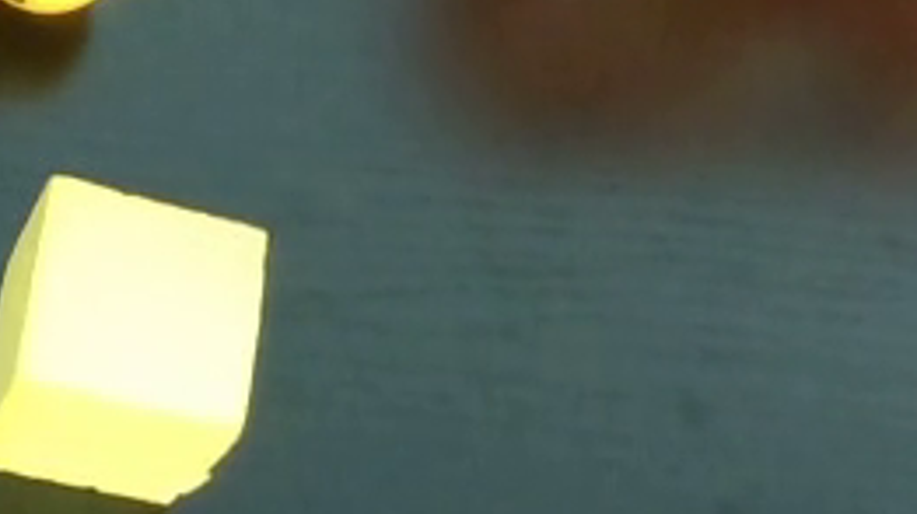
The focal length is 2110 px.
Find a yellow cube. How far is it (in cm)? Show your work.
Location: (120, 351)
Edge pixels: (95, 487), (155, 203)
Apparent span = sqrt((155 - 95)^2 + (487 - 203)^2) = 290 px
Physical span: about 4.8 cm
Distance = focal length * physical span / apparent span = 2110 * 4.8 / 290 = 34.9 cm
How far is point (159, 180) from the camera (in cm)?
38.2
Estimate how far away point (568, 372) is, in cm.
39.7
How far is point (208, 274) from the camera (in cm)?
33.3
